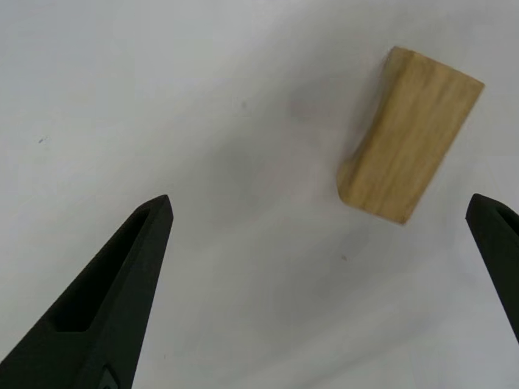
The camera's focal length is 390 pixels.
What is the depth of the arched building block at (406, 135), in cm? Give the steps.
True span ≈ 5.9 cm
Edge pixels: (373, 214), (439, 62)
Span in the image = √((439 - 373)² + (214 - 62)²) = 166 px
Distance from the camera = focal length × true span / span in the image = 390 × 5.9 / 166 = 13.9 cm
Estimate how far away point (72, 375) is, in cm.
6.5
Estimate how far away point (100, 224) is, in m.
0.197
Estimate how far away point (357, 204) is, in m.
0.156
